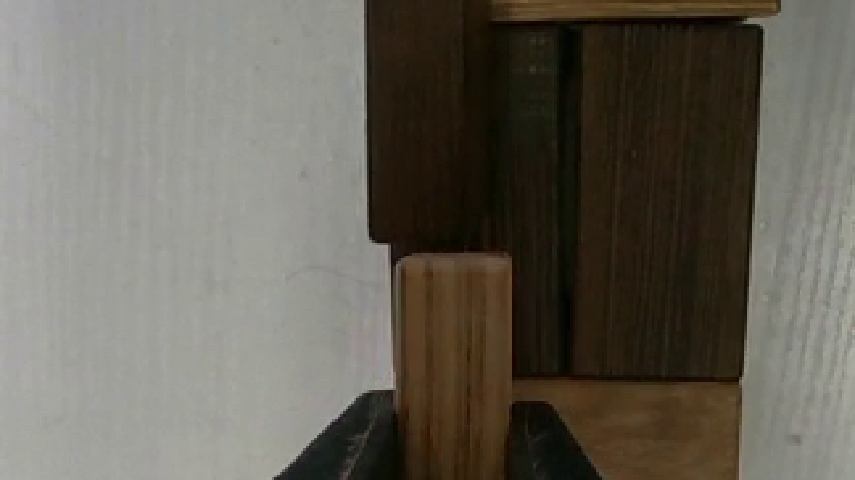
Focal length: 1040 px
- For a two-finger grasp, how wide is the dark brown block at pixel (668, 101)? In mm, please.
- 28 mm.
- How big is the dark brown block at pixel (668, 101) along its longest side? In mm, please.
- 59 mm.
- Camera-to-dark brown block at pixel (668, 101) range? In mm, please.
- 166 mm.
